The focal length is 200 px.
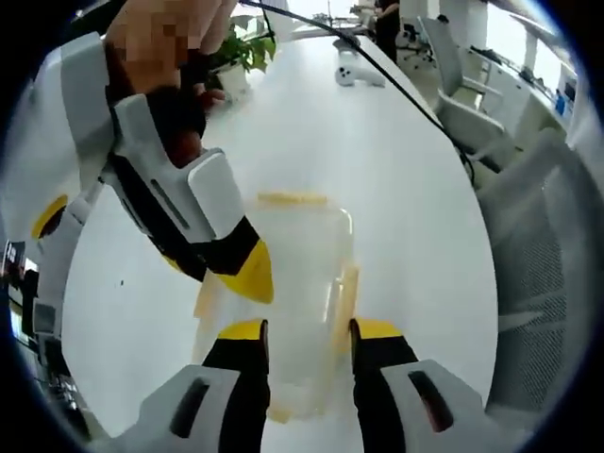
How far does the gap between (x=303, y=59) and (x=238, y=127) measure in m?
0.558

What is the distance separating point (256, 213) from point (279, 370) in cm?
19.5

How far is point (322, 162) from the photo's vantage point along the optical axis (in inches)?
11.37

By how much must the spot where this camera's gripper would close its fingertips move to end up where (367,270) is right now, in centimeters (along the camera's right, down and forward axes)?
(6.7, -0.5, 7.8)

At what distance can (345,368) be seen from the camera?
157 mm

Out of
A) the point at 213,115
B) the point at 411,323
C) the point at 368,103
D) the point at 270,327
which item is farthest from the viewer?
the point at 213,115

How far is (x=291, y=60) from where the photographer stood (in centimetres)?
65.3

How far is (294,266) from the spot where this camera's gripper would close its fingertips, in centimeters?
9.5

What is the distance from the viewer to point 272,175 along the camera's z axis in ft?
0.965

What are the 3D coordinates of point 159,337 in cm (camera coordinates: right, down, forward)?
(-20.8, 15.6, 19.5)

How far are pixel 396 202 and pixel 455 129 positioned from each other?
68.2 centimetres

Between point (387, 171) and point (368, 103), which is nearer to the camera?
point (387, 171)

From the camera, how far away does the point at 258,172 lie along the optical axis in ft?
0.995

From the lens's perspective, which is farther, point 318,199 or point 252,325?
point 318,199

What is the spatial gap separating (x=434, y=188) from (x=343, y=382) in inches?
10.39

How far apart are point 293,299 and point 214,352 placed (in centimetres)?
13.8

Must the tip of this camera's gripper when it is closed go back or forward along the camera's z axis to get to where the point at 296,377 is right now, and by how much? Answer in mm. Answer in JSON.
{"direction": "forward", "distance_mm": 35}

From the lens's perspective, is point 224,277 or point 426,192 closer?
point 224,277

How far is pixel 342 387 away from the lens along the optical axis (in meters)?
0.147

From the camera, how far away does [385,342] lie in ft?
0.242

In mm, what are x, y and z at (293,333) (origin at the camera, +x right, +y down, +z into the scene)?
(-14, 107, 183)

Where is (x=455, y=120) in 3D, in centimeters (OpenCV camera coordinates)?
(57.5, -41.4, 53.3)

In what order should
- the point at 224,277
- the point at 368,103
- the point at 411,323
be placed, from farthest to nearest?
1. the point at 368,103
2. the point at 411,323
3. the point at 224,277

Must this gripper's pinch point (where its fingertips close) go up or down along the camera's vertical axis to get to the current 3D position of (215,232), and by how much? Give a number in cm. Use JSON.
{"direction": "up", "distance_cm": 4.8}

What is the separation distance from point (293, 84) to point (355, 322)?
600 millimetres

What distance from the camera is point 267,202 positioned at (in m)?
0.269

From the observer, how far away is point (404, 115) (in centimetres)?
32.6
